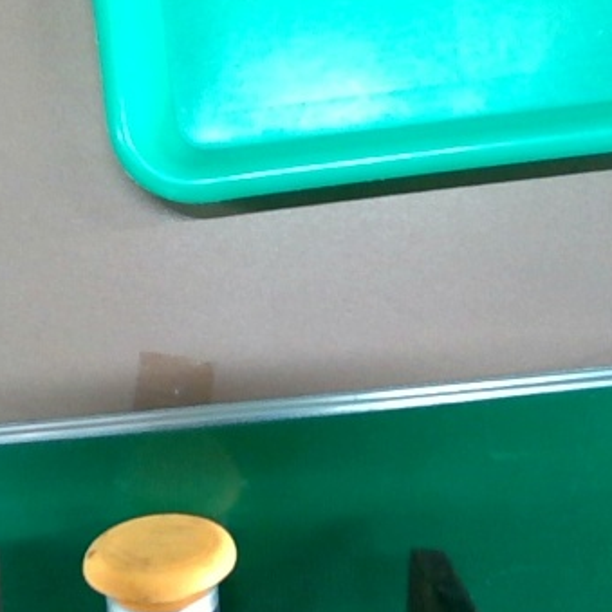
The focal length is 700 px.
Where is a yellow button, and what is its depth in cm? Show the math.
Pixel: (156, 562)
Edge pixels: (83, 565), (233, 565)
Size in pixels = 233 - 83 = 150 px
Real size ≈ 3.6 cm
Depth = focal length × real size / size in pixels = 700 × 3.6 / 150 = 16.8 cm
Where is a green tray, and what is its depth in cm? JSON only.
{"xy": [309, 33], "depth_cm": 25.9}
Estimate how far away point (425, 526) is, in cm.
19.6
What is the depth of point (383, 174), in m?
0.24
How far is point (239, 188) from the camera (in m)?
0.24
